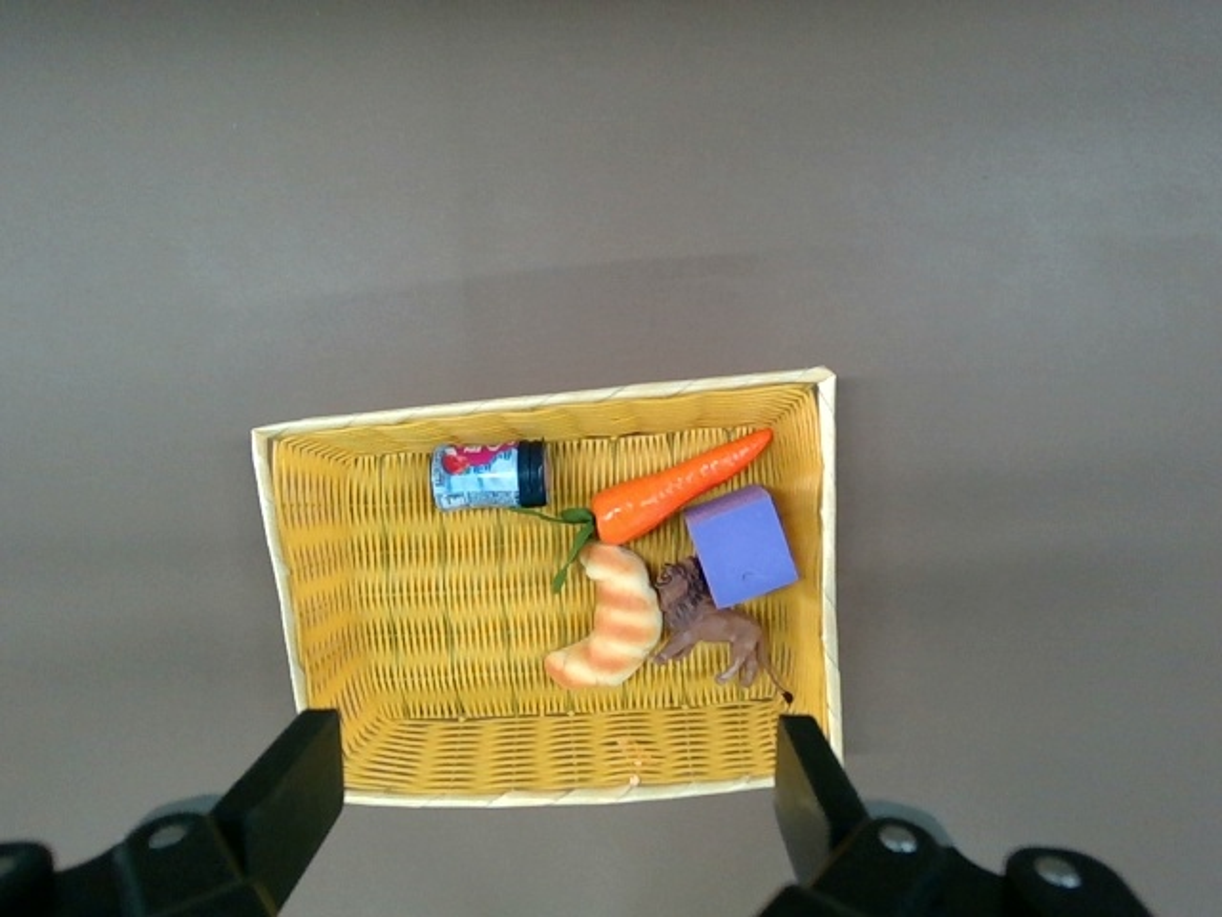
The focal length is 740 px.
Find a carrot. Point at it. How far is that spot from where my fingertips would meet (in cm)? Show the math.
Where the fingertips would meet: pixel (567, 730), depth ≈ 16.4 cm
Carrot: pixel (625, 511), depth ≈ 52.0 cm
Forward = object depth − fingertip depth = 52.0 − 16.4 = 35.6 cm
Right of the fingertips ≈ 1.8 cm
Down from the fingertips ≈ -2.5 cm
Straight-line distance = √(forward² + right² + down²) = √(35.6² + 1.8² + (-2.5)²) = 35.7 cm
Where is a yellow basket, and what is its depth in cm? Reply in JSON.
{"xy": [422, 612], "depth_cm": 57.1}
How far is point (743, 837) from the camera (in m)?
0.590
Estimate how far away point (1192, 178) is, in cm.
51.1
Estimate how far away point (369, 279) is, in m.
0.539
